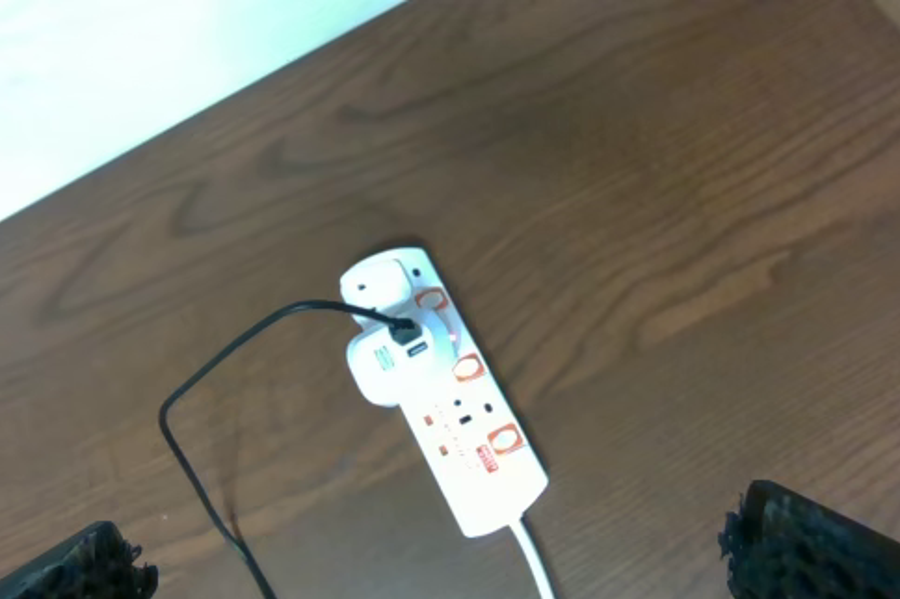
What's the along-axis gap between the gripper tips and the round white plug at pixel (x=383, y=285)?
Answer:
Roughly 33.1 centimetres
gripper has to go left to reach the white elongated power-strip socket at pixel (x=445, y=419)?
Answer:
No
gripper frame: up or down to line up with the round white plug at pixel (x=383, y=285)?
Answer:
Down
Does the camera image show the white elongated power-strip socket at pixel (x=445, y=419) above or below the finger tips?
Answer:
Above
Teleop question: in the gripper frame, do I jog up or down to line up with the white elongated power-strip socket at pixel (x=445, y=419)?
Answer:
Down
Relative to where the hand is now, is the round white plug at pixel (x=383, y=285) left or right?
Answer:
Left
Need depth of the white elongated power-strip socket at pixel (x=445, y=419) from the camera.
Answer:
Roughly 40.7 centimetres
